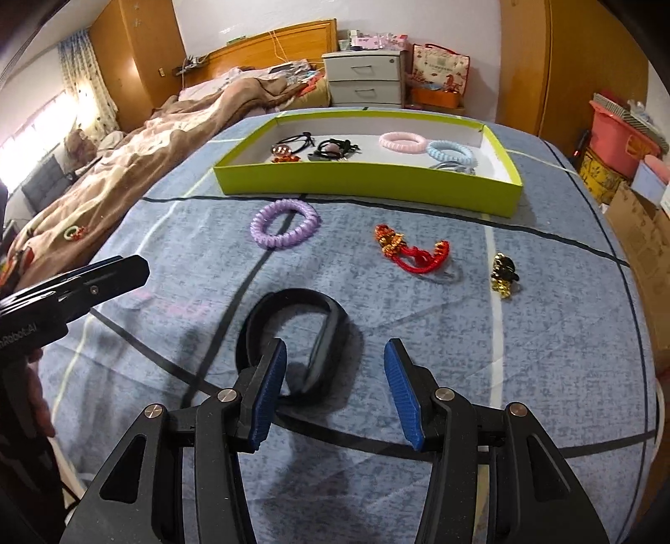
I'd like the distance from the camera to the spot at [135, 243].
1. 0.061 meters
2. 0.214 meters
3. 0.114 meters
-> 2. 0.214 meters
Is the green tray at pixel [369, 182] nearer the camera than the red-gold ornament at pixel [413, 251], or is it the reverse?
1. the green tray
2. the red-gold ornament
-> 2. the red-gold ornament
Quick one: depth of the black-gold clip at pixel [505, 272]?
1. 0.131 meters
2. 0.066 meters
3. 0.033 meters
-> 1. 0.131 meters
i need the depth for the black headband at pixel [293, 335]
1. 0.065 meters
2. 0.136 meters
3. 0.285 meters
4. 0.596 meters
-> 2. 0.136 meters
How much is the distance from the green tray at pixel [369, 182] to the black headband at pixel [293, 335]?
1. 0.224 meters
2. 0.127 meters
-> 2. 0.127 meters
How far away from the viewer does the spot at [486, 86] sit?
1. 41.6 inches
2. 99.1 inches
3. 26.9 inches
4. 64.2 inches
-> 1. 41.6 inches
